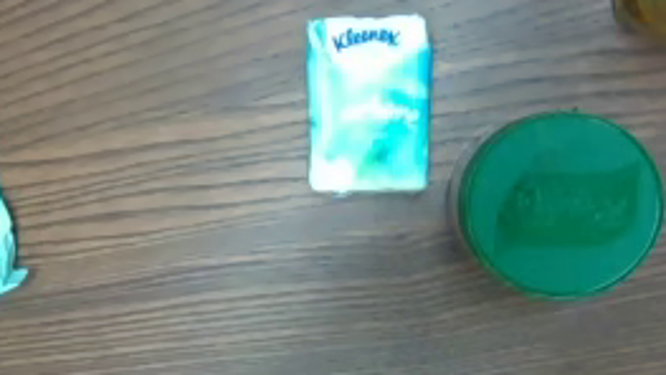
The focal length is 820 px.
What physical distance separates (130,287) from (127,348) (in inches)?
1.20

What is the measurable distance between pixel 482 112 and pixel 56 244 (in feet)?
0.697

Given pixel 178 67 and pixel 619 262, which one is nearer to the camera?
pixel 619 262

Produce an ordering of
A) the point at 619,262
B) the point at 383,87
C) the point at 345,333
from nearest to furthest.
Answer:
the point at 619,262 < the point at 383,87 < the point at 345,333

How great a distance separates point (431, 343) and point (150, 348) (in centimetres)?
13.4

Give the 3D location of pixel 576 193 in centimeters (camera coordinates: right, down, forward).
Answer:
(8.2, 0.3, 29.9)

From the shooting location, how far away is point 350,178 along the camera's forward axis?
1.188 ft

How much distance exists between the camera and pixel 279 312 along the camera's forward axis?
390 mm

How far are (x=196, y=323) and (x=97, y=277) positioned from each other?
0.055 metres

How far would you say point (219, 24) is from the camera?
0.391 m

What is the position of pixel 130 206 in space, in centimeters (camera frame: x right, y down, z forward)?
(-10.0, 0.9, 39.4)

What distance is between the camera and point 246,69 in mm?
390

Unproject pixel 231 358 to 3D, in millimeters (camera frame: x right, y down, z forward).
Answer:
(-49, 83, 392)

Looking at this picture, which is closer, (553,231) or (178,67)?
(553,231)

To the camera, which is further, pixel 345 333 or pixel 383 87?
pixel 345 333

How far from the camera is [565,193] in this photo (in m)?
0.299

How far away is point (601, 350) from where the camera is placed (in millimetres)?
381

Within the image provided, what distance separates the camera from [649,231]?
0.297 metres

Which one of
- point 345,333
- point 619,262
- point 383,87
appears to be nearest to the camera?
point 619,262

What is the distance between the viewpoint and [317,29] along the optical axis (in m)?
0.362

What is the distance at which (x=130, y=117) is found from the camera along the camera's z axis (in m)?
0.394

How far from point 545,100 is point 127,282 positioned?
211 mm

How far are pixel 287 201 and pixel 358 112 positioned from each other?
0.058 m
